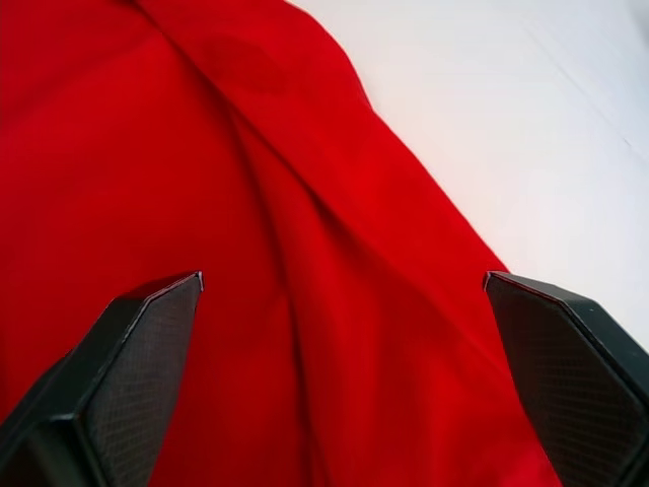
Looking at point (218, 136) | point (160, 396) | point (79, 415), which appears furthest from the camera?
point (218, 136)

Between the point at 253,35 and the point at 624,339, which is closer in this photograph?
the point at 624,339

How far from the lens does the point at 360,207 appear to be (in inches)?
6.46

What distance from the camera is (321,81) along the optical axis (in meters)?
0.20

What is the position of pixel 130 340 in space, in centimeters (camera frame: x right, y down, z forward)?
(-3.2, 1.7, 6.5)

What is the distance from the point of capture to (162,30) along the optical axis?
0.650ft

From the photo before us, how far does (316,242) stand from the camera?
0.497 feet

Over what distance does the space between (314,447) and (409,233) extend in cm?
8.9

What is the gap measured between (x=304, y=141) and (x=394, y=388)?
10.7cm

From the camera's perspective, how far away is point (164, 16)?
0.20 m

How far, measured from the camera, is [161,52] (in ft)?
0.63

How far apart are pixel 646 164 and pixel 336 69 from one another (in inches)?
7.87

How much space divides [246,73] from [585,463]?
18.8cm

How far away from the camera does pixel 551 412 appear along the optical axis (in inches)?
2.87

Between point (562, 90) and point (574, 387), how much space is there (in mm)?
261

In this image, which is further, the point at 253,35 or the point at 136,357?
the point at 253,35

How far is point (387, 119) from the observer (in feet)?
0.69

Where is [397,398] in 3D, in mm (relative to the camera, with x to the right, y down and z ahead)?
(24, 52, 129)

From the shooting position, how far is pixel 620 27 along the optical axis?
32.9cm

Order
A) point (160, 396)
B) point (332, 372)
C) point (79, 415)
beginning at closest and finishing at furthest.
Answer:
1. point (79, 415)
2. point (160, 396)
3. point (332, 372)

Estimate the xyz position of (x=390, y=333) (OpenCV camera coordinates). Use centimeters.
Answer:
(2.4, 3.3, 14.1)

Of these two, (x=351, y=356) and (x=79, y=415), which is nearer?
(x=79, y=415)

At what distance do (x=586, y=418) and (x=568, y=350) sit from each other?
1.1 centimetres
